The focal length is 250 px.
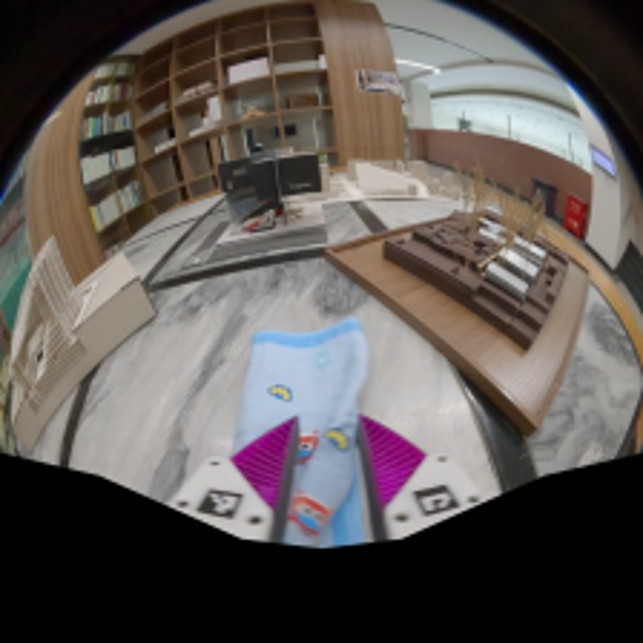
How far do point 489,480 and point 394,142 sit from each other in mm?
2829

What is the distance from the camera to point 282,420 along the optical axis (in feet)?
0.700

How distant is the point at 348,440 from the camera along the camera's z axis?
0.621ft

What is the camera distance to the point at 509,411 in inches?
7.18

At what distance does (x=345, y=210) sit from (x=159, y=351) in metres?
0.615

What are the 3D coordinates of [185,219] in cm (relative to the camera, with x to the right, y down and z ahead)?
(-64.8, -48.0, 99.1)

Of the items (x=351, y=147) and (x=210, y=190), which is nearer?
(x=351, y=147)

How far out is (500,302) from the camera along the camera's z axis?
0.890ft

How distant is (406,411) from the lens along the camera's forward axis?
0.219 meters

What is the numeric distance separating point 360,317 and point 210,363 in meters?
0.203

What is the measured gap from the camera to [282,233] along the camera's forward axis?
0.580 m

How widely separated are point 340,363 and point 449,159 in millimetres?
6846

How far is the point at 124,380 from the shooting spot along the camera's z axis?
28.1 centimetres

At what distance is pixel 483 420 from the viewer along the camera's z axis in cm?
19.3

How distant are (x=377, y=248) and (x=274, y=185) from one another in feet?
0.919

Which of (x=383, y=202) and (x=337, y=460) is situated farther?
(x=383, y=202)

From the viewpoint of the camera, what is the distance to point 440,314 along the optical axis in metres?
0.305

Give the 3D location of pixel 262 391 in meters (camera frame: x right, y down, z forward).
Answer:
(-0.059, 0.070, 0.238)

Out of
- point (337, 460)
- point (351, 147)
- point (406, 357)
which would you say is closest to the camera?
point (337, 460)

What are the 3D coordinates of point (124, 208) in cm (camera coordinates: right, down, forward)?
(-197.5, -113.0, 170.2)

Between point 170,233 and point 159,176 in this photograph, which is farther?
point 159,176

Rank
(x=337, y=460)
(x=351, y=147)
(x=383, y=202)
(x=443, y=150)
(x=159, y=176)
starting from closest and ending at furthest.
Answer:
(x=337, y=460) → (x=383, y=202) → (x=351, y=147) → (x=159, y=176) → (x=443, y=150)

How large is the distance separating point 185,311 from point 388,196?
2.462ft
